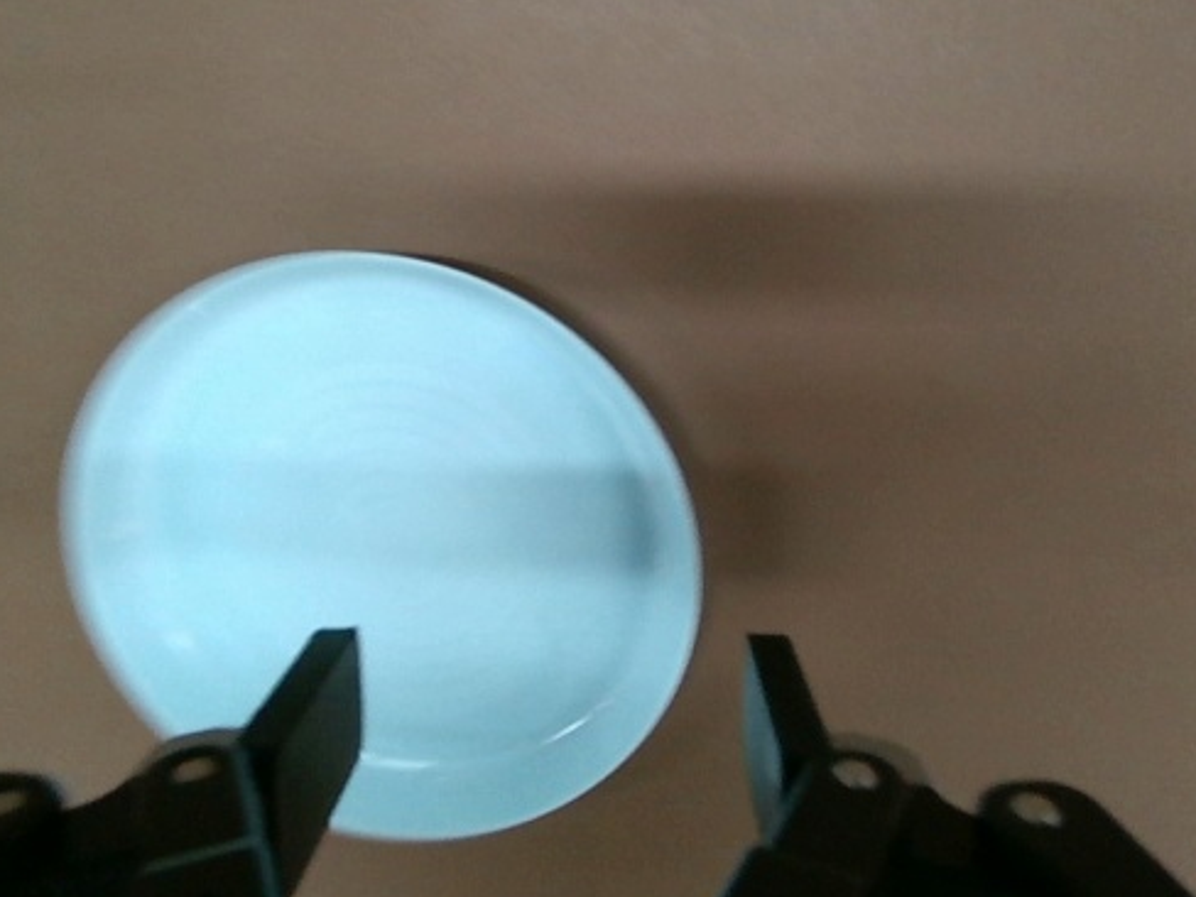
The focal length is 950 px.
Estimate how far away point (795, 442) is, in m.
0.269
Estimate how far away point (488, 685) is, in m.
0.295
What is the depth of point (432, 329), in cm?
26.9
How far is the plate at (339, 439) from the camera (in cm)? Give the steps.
True span: about 19.5 cm
Opposite edges: (95, 380), (671, 695)
Span in the image = sqrt((671 - 95)^2 + (695 - 380)^2) = 657 px
Distance = focal length * true span / span in the image = 950 * 19.5 / 657 = 28.2 cm
